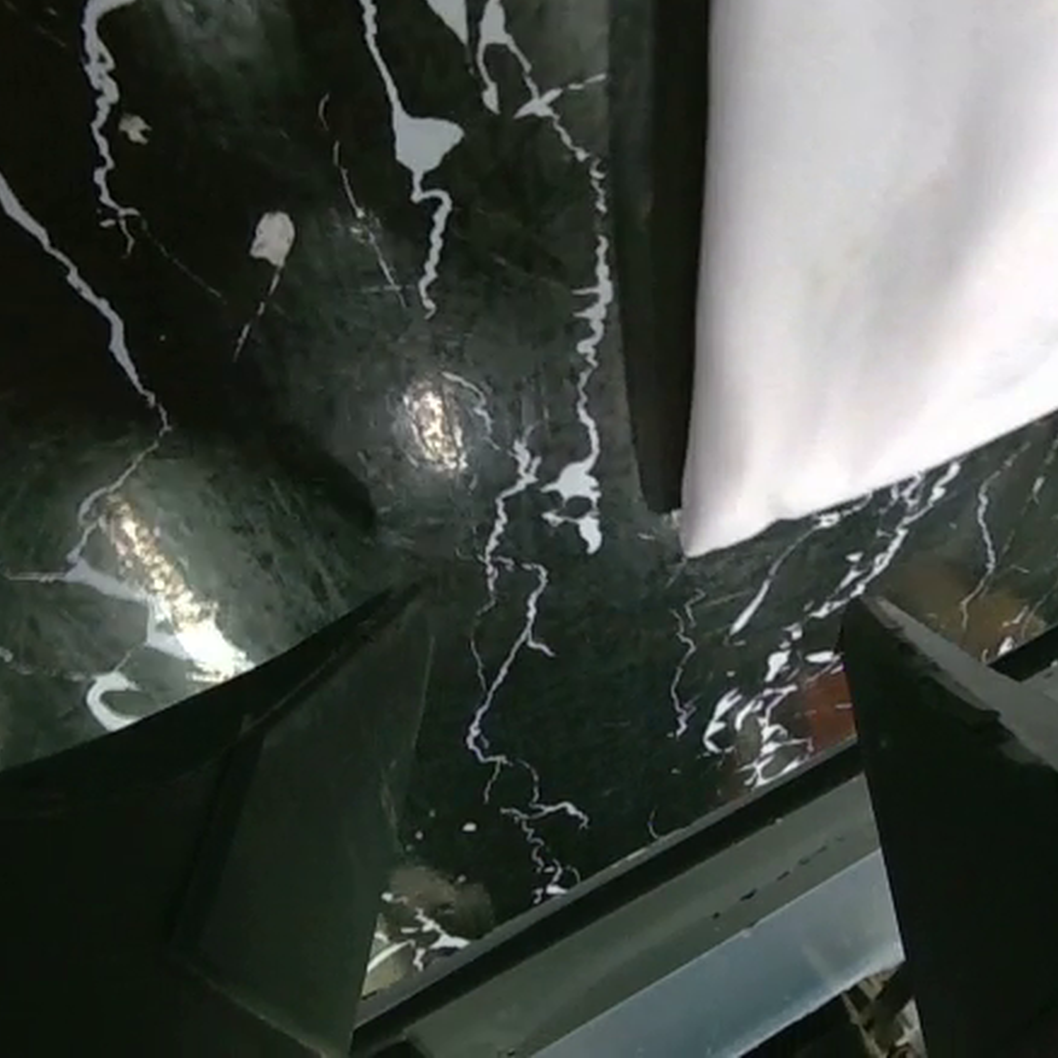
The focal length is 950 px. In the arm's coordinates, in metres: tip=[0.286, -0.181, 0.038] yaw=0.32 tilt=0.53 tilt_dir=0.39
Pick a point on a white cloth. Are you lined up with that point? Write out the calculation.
White cloth: at (1030, 134)
Going straight down, the gripper lands at: (557, 490)
Gap right in the picture: about 0.071 m
Gap up in the picture: about 0.059 m
Picture right, in the arm's axes = (cos(yaw), sin(yaw)) = (cos(0.32), sin(0.32)) = (0.949, 0.315)
Picture up, in the arm's axes = (-sin(yaw), cos(yaw)) = (-0.315, 0.949)
Move = gap right * picture right + gap up * picture up = 0.071 * (0.949, 0.315) + 0.059 * (-0.315, 0.949) = (0.049, 0.078) m
Goal = tip + move = (0.286, -0.181) + (0.049, 0.078) = (0.335, -0.103) m
Length of the move = sqrt(0.049^2 + 0.078^2) = 0.092 m
Lined up (within 0.02 m)? 0.092 >= 0.02, so no
